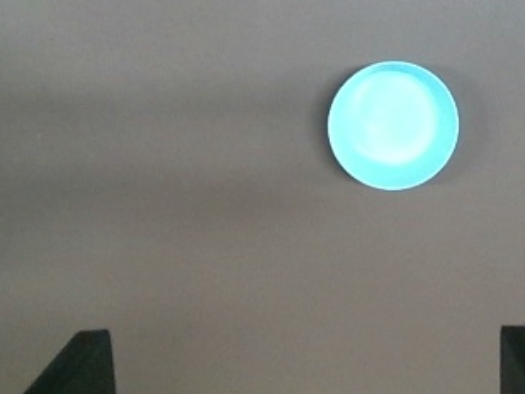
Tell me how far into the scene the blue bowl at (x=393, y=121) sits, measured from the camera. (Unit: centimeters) About 63.1 centimeters.
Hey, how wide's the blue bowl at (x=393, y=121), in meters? About 0.120 meters.
